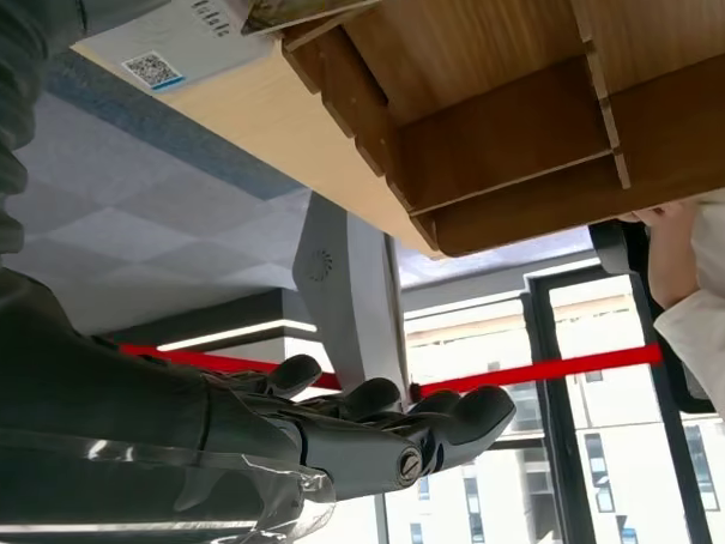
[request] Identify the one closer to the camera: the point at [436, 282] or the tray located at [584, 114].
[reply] the tray located at [584, 114]
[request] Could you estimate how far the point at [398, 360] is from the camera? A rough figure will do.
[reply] 1.5 meters
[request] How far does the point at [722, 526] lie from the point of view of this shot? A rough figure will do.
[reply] 3.0 meters
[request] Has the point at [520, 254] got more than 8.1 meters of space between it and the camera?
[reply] no
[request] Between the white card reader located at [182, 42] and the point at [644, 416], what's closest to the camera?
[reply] the white card reader located at [182, 42]
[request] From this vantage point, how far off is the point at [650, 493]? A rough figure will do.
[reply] 3.2 meters
